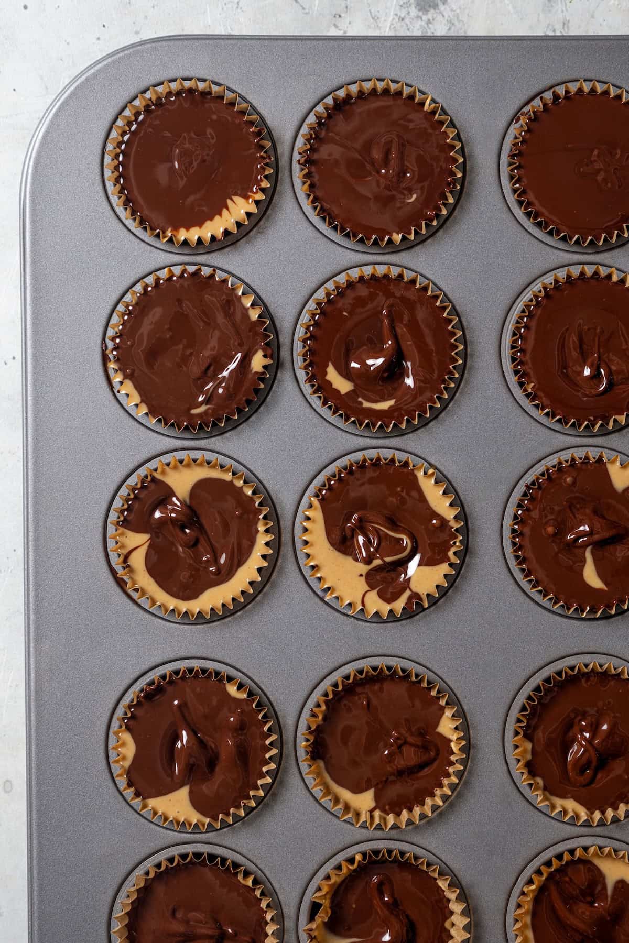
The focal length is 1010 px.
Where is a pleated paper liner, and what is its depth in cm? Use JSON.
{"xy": [219, 593], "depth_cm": 27.2}
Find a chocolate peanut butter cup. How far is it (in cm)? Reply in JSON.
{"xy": [192, 537], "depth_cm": 27.2}
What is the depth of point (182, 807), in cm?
27.1
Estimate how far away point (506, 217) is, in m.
0.28
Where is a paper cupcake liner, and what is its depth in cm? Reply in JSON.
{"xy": [317, 207], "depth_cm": 27.4}
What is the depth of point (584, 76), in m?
0.28
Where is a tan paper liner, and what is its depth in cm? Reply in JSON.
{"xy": [377, 814], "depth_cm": 27.1}
